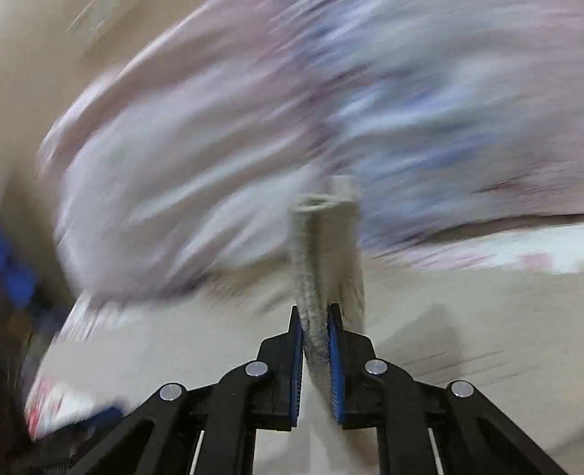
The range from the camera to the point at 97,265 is 34.2 centimeters.
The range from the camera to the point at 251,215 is 26.9 centimeters.
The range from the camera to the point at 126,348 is 29.2 centimeters.
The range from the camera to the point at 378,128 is 22.9 centimeters.
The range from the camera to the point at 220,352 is 23.5 centimeters.
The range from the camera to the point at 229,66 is 23.0 centimeters.
